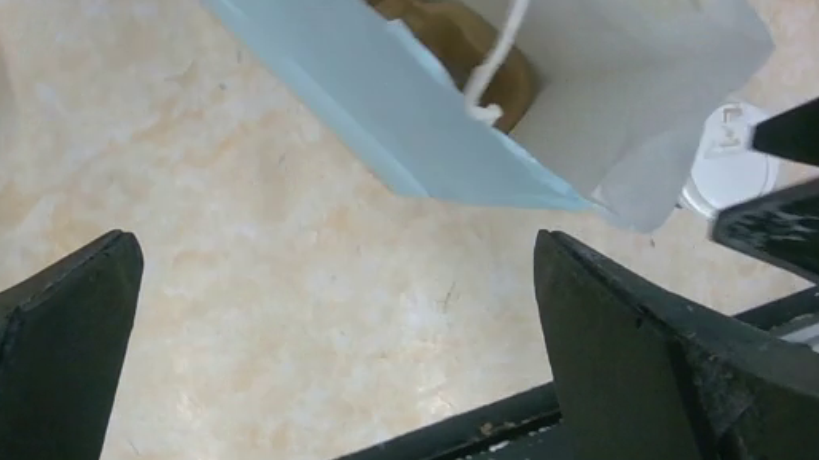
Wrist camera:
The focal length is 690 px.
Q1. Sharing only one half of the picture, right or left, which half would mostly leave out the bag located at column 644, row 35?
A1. left

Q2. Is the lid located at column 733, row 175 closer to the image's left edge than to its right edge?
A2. no

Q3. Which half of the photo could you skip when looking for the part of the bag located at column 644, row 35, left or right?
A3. left

